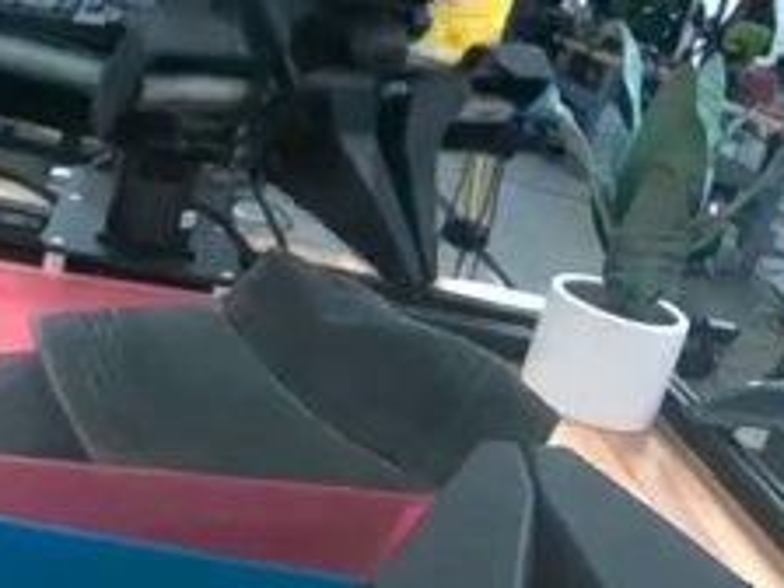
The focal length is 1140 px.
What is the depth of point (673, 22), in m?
4.706
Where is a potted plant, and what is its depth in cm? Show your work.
Pixel: (610, 330)
Edges: (624, 428), (679, 64)
Apparent size = √((679 - 624)² + (428 - 64)²) = 368 px
Real size ≈ 23.2 cm
Depth = focal length × real size / apparent size = 1140 × 23.2 / 368 = 71.9 cm
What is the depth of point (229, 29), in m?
0.399
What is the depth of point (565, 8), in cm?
478.9
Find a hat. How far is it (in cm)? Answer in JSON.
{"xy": [288, 383], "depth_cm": 39.9}
